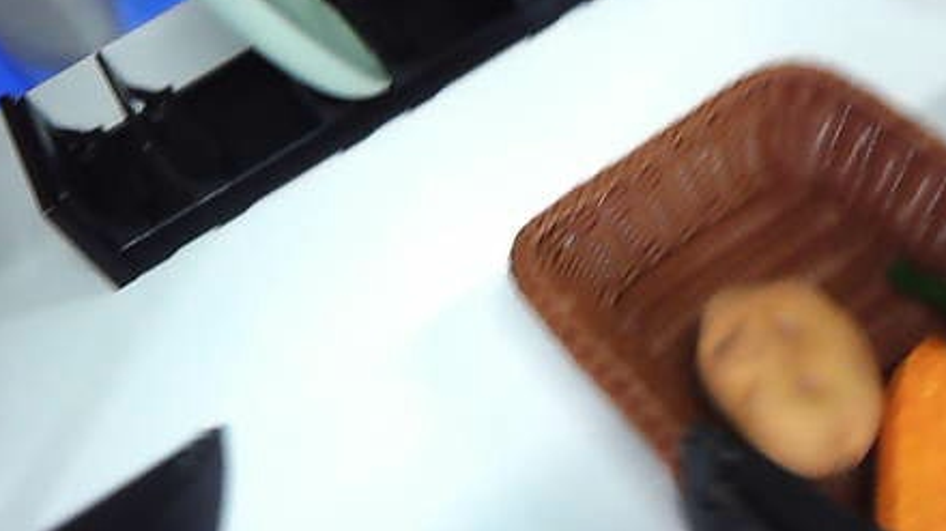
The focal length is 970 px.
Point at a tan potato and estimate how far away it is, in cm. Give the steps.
Location: (790, 366)
Edge pixels: (715, 295), (868, 448)
Size in the image = √((868 - 715)² + (448 - 295)²) = 216 px
Physical size ≈ 8.9 cm
Depth = focal length × physical size / size in the image = 970 × 8.9 / 216 = 40.0 cm
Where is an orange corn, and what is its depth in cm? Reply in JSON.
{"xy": [942, 484], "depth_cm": 37.5}
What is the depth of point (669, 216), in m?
0.508
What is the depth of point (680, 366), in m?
0.484
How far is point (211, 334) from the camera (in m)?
0.578
